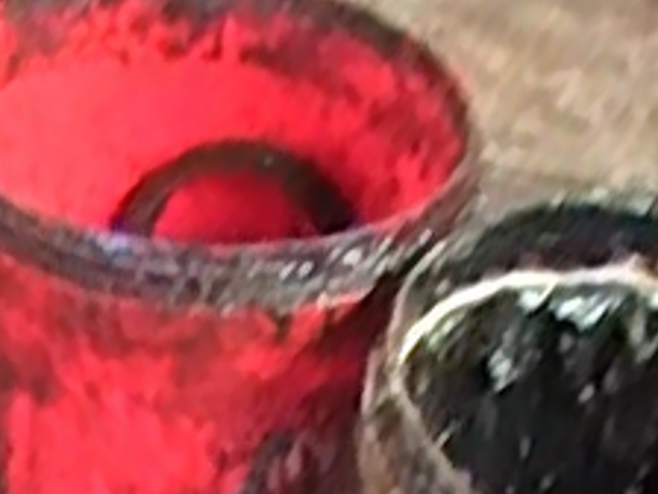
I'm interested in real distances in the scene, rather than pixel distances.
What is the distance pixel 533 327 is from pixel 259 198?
0.254 meters

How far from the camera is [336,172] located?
1109 mm

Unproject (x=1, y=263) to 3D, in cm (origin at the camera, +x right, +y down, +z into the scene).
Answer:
(-16.0, 0.8, 83.5)

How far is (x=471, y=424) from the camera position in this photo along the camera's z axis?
974 mm

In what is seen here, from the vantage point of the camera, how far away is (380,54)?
1.079 metres

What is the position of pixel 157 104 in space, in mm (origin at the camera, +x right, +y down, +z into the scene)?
(-112, -93, 1122)

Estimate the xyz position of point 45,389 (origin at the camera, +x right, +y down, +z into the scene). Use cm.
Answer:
(-14.5, 7.3, 87.5)

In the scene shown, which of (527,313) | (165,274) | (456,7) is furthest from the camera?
(456,7)

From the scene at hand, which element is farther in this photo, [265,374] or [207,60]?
[207,60]

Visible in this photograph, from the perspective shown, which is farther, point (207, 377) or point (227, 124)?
point (227, 124)

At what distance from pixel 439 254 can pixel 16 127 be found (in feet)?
1.070

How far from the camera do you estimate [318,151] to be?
3.676 ft

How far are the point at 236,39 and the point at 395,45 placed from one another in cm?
10.9

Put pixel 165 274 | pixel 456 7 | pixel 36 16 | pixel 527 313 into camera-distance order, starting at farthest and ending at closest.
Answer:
pixel 456 7 → pixel 36 16 → pixel 527 313 → pixel 165 274

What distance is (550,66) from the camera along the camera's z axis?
179.9 cm

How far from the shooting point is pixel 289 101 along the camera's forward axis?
3.687ft

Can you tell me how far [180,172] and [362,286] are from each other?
1.059 feet

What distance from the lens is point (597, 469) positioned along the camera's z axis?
102.7 centimetres

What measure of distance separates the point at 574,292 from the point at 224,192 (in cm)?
28.2

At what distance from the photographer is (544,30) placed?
1862 mm

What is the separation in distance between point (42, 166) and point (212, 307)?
300mm

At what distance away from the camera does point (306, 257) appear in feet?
2.720

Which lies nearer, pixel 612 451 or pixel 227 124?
pixel 612 451
